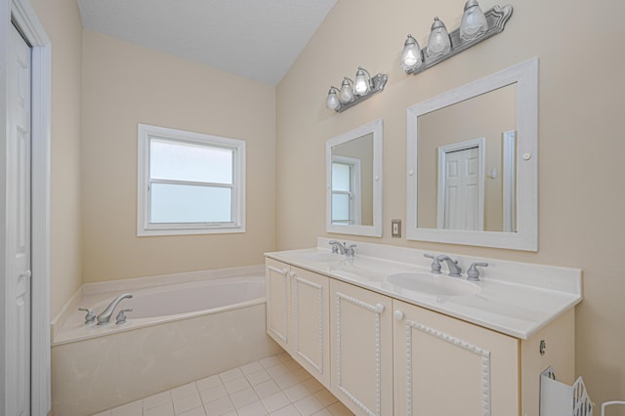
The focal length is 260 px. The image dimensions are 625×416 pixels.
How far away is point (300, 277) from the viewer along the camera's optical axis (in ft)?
5.46

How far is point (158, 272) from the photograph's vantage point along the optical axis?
8.10 feet

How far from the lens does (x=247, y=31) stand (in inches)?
93.0

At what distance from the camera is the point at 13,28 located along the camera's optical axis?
1.16m

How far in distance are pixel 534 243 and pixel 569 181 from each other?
276mm

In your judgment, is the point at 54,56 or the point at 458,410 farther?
the point at 54,56

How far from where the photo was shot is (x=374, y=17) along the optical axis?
1829 mm

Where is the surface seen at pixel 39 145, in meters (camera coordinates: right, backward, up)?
(-1.42, -1.35, 0.33)

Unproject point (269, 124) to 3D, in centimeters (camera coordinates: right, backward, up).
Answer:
(-52, -309, 99)

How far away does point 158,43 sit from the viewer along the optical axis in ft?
7.75

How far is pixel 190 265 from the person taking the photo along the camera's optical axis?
8.60 feet

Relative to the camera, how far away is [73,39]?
1.87 meters

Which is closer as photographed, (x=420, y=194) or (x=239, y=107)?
(x=420, y=194)

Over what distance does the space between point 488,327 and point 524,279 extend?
502mm

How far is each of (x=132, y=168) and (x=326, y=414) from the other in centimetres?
246

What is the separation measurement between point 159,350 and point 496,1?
2.74 meters

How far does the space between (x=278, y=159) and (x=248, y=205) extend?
64 centimetres

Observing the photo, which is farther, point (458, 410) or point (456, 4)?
point (456, 4)

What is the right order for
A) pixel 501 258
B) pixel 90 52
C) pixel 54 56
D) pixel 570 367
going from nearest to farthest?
pixel 570 367, pixel 501 258, pixel 54 56, pixel 90 52

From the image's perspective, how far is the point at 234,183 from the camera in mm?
2953

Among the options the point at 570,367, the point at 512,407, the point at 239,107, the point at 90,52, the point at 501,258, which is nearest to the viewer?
the point at 512,407

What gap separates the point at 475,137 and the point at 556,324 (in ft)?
2.85

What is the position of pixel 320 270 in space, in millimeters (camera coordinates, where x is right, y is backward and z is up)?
(47, -1485, -354)
